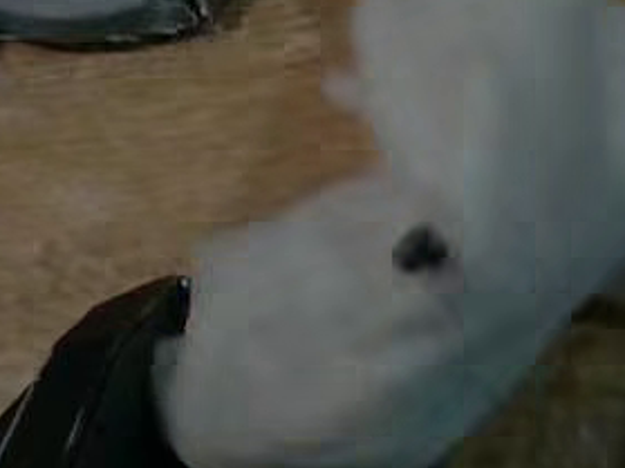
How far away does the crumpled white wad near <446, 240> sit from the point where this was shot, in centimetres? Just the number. 8.0
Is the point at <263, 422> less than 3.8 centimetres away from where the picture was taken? No.
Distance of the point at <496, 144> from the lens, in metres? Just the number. 0.081
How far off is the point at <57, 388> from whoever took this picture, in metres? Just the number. 0.084
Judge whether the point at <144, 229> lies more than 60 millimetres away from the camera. Yes.
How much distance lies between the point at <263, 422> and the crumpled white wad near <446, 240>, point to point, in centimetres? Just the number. 2.5
